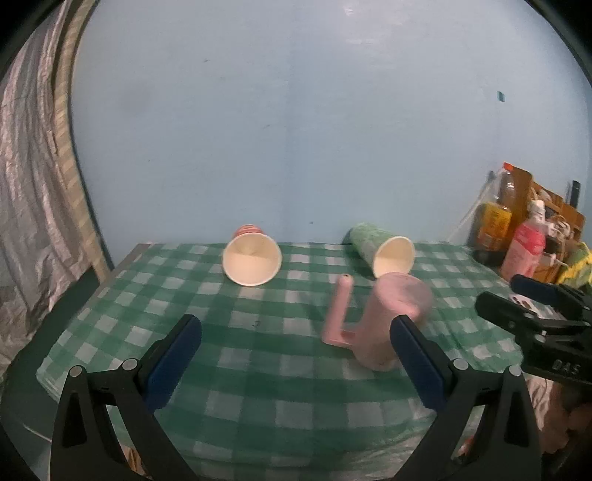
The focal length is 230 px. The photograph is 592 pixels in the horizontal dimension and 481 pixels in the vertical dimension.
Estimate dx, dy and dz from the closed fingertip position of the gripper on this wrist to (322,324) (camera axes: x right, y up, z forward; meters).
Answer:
(0.037, -0.064, 0.157)

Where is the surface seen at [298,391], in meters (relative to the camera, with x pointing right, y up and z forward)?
(0.004, -0.145, 0.200)

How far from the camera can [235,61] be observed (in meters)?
0.305

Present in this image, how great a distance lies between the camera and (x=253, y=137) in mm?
383

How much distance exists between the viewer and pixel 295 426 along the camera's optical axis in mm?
164

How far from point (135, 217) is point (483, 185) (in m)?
0.894

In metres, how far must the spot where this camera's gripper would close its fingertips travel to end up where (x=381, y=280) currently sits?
0.123

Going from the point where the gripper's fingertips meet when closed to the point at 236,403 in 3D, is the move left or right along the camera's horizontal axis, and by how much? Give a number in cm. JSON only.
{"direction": "left", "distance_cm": 5.6}

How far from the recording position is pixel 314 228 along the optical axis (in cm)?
48.1

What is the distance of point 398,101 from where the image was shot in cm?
35.4

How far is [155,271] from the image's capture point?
365 mm

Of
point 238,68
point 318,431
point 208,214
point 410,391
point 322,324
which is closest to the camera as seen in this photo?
point 318,431

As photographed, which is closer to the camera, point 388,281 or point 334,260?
point 388,281

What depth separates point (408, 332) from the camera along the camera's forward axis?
0.294 feet

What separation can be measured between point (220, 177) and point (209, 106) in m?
0.147

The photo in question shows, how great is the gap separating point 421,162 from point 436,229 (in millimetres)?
183

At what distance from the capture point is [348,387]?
8.03 inches

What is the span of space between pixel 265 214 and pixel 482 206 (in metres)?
0.593

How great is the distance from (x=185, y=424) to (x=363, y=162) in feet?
1.628

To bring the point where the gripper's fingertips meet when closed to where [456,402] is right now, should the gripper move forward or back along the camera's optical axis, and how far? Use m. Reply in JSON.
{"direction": "back", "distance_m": 0.087}

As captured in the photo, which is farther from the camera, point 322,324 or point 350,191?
point 350,191

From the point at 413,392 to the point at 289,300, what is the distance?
213 mm

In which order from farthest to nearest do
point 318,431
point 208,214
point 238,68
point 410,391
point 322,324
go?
point 208,214, point 238,68, point 322,324, point 410,391, point 318,431

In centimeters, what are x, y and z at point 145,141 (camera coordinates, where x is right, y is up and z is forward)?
(-30.7, 22.4, 35.9)

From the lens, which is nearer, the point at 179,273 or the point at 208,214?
the point at 179,273

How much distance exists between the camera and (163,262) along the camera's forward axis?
1.290ft

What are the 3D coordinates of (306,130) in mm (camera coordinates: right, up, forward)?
(23, 222, 384)
